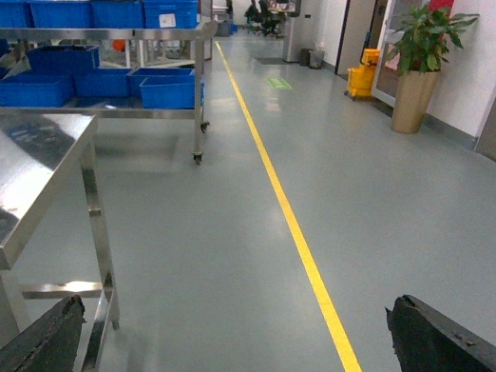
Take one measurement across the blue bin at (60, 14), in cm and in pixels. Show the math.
True size ≈ 35.6 cm
Opposite edges: (32, 14), (91, 14)
Apparent size = 91 − 32 = 59 px
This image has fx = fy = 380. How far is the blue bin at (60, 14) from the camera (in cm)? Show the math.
Distance from the camera = focal length × true size / apparent size = 380 × 35.6 / 59 = 229.3 cm
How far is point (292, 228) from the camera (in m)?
2.034
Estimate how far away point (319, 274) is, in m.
1.704
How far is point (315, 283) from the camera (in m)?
1.641
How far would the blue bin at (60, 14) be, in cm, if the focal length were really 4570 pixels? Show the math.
Distance from the camera = focal length × true size / apparent size = 4570 × 35.6 / 59 = 2757.5 cm
